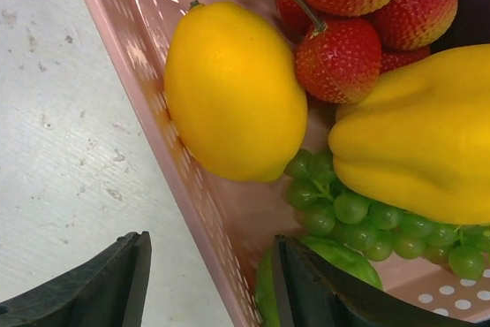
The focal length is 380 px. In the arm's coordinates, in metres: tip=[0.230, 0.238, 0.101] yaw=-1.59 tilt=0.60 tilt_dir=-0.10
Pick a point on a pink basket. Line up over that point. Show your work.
Pink basket: at (237, 214)
Spot straight below the gripper: (206, 216)
Gap right in the image ≈ 0.021 m
Gap up in the image ≈ -0.024 m
Image right, in the arm's axes = (cos(yaw), sin(yaw)) = (cos(-1.59), sin(-1.59)) = (-0.019, -1.000)
Image up, in the arm's axes = (-sin(yaw), cos(yaw)) = (1.000, -0.019)
Move = gap right * image right + gap up * image up = 0.021 * (-0.019, -1.000) + (-0.024) * (1.000, -0.019) = (-0.024, -0.021) m
Goal = tip + move = (0.230, 0.238) + (-0.024, -0.021) = (0.206, 0.217) m
Distance to move = sqrt((-0.024)^2 + (-0.021)^2) = 0.032 m
Already lined up (within 0.02 m)? 0.032 >= 0.02, so no
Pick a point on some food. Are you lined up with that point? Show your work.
Food: at (234, 91)
Spot straight below the gripper: (206, 216)
Gap right in the image ≈ 0.012 m
Gap up in the image ≈ 0.054 m
Image right, in the arm's axes = (cos(yaw), sin(yaw)) = (cos(-1.59), sin(-1.59)) = (-0.019, -1.000)
Image up, in the arm's axes = (-sin(yaw), cos(yaw)) = (1.000, -0.019)
Move = gap right * image right + gap up * image up = 0.012 * (-0.019, -1.000) + 0.054 * (1.000, -0.019) = (0.054, -0.013) m
Goal = tip + move = (0.230, 0.238) + (0.054, -0.013) = (0.284, 0.225) m
Distance to move = sqrt(0.054^2 + (-0.013)^2) = 0.056 m
Lined up (within 0.02 m)? 0.056 >= 0.02, so no
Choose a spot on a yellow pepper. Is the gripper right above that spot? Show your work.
Yellow pepper: at (449, 146)
Spot straight below the gripper: (206, 216)
Gap right in the image ≈ 0.093 m
Gap up in the image ≈ 0.036 m
Image right, in the arm's axes = (cos(yaw), sin(yaw)) = (cos(-1.59), sin(-1.59)) = (-0.019, -1.000)
Image up, in the arm's axes = (-sin(yaw), cos(yaw)) = (1.000, -0.019)
Move = gap right * image right + gap up * image up = 0.093 * (-0.019, -1.000) + 0.036 * (1.000, -0.019) = (0.034, -0.094) m
Goal = tip + move = (0.230, 0.238) + (0.034, -0.094) = (0.264, 0.144) m
Distance to move = sqrt(0.034^2 + (-0.094)^2) = 0.100 m
Lined up (within 0.02 m)? 0.100 >= 0.02, so no
